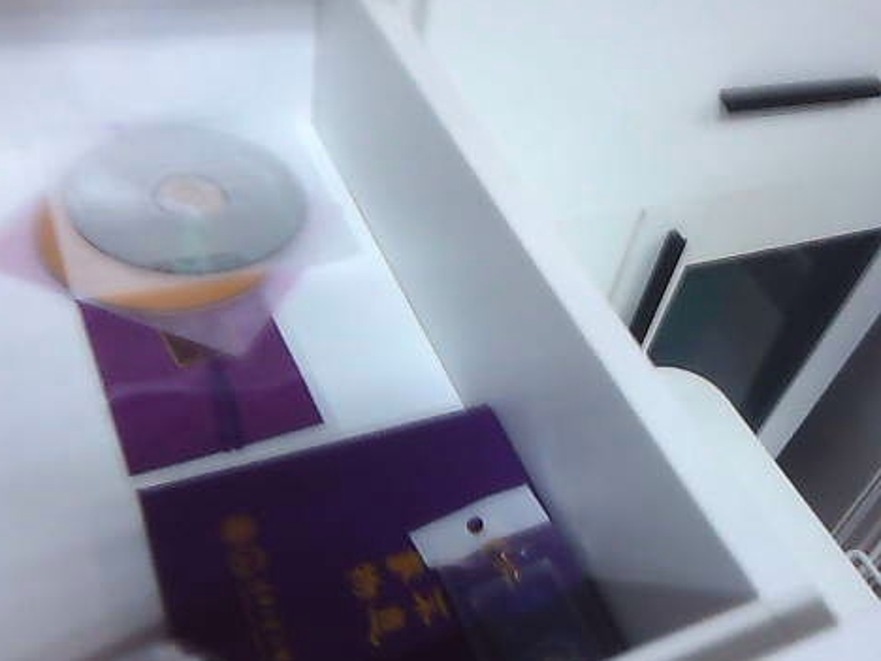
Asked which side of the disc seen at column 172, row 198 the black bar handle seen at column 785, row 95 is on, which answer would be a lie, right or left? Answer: Left.
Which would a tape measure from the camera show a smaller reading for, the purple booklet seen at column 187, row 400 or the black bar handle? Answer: The purple booklet.
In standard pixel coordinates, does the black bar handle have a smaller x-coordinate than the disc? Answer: No.
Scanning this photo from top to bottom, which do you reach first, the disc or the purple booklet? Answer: The disc.
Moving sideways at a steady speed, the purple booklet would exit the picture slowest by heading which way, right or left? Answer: Right.
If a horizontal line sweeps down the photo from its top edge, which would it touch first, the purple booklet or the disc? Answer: The disc.
